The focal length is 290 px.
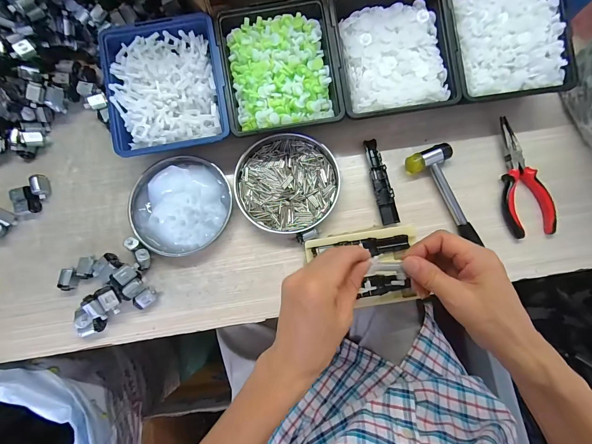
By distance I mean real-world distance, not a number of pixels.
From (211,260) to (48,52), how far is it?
1.294 feet

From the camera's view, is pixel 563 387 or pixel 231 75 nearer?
pixel 563 387

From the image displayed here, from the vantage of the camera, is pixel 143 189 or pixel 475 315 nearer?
pixel 475 315

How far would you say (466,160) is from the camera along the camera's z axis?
1.315 ft

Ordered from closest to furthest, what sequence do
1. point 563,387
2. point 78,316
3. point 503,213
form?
point 563,387 → point 78,316 → point 503,213

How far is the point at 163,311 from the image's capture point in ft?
1.209

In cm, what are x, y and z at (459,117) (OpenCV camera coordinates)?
(23.6, -15.0, 41.9)

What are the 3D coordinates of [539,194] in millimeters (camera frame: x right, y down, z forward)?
(318, -36, 382)

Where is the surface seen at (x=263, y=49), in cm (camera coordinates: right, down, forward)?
(-4.2, -21.7, 36.5)

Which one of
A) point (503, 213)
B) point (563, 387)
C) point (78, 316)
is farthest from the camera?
point (503, 213)

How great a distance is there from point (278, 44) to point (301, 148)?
0.430 feet

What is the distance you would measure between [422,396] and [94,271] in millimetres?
455

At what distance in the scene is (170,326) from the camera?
0.363m

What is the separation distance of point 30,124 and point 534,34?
0.679 meters

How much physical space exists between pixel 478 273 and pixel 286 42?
1.122 ft

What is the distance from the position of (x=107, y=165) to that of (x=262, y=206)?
0.236 meters

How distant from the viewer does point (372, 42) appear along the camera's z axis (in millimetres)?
373

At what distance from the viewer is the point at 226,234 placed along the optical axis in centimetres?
39.2

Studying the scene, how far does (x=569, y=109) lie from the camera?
1.318 ft

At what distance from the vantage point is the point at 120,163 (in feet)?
1.348

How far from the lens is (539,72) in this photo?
0.370 meters

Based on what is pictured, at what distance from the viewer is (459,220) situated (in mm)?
377

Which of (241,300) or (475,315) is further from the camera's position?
(241,300)
